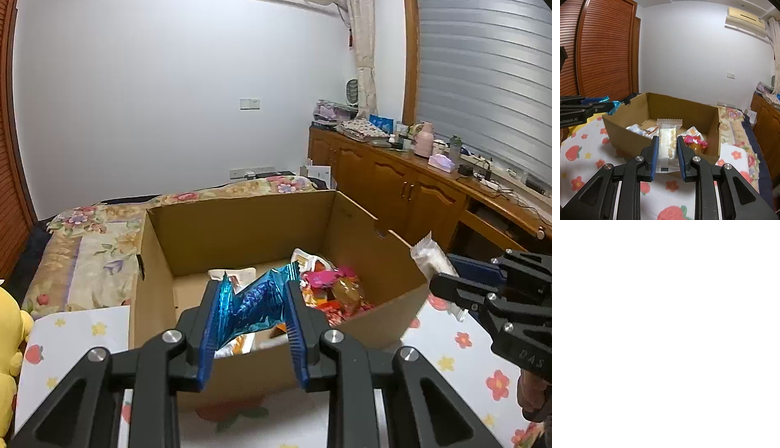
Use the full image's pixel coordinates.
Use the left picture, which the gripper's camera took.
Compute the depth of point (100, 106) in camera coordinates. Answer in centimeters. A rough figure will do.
~136 centimeters.
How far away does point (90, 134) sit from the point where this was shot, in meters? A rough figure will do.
~1.42 meters.
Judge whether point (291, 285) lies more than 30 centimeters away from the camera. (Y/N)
N.
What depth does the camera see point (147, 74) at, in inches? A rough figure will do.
~56 inches.
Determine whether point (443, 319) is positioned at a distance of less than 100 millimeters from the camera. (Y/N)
N.
